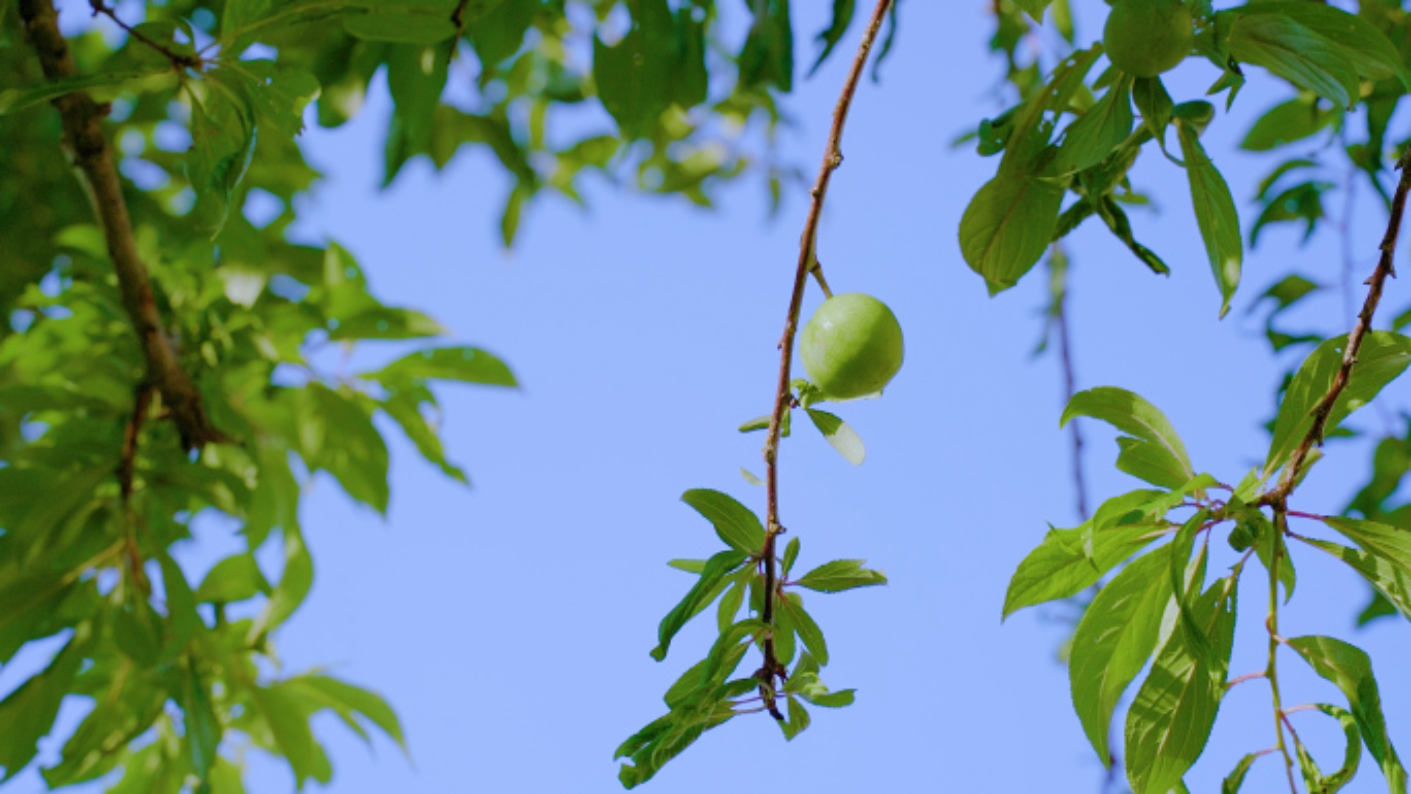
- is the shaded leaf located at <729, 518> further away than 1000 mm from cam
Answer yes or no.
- no
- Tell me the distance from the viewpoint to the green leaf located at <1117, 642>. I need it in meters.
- 0.562 m
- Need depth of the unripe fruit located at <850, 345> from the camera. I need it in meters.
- 0.535 m
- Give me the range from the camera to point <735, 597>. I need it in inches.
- 22.2 in
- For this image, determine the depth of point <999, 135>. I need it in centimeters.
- 61.5 cm
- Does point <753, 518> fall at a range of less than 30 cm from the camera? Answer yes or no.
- no
